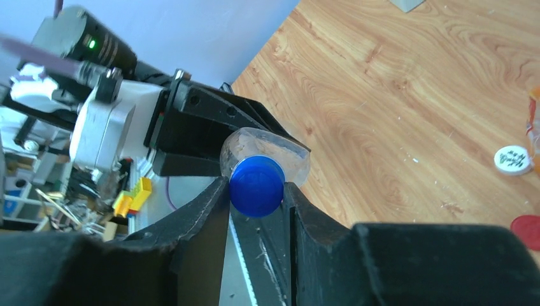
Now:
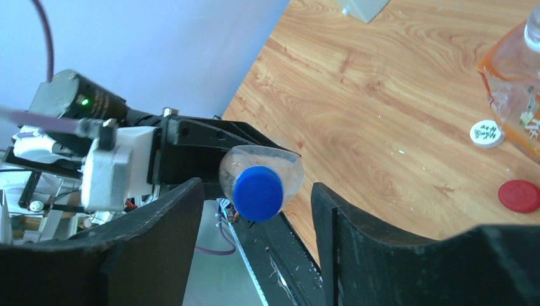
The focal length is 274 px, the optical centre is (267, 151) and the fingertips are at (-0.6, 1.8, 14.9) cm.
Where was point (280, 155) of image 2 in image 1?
[289, 146]
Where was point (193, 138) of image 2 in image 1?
[201, 109]
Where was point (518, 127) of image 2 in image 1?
out of view
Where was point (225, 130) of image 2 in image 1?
[237, 107]
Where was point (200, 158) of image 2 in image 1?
[205, 131]
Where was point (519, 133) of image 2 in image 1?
out of view
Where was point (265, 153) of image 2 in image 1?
[274, 141]
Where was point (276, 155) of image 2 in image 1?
[285, 146]
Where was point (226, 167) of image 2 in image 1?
[229, 148]
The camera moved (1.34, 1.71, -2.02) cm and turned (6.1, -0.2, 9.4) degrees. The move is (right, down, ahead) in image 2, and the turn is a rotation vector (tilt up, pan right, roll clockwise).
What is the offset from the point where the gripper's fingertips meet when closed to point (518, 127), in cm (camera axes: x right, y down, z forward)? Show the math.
In image 1: out of view, so can't triangulate
Depth by eye ≈ 25.1 cm
Right of the camera ≈ 23.3 cm
Down from the camera ≈ -2.2 cm
From the fingertips = (right, down, depth) - fingertips = (23.3, -2.2, 25.1) - (-0.6, 1.8, 14.9) = (23.9, -4.0, 10.2) cm
Between the fingers? no
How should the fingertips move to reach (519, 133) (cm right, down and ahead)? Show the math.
In image 1: out of view, so can't triangulate
Depth by eye ≈ 25.3 cm
Right of the camera ≈ 23.6 cm
Down from the camera ≈ -1.7 cm
From the fingertips = (right, down, depth) - fingertips = (23.6, -1.7, 25.3) - (-0.6, 1.8, 14.9) = (24.2, -3.5, 10.4) cm
Between the fingers? no
